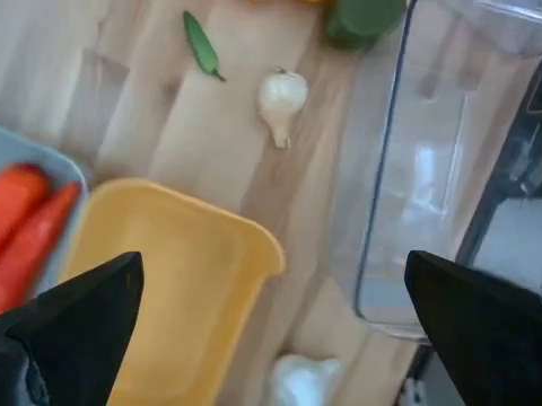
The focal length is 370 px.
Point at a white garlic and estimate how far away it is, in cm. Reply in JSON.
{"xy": [285, 89], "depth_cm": 29.5}
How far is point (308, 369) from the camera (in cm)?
36.8
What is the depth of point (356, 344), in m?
0.376
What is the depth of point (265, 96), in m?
0.301
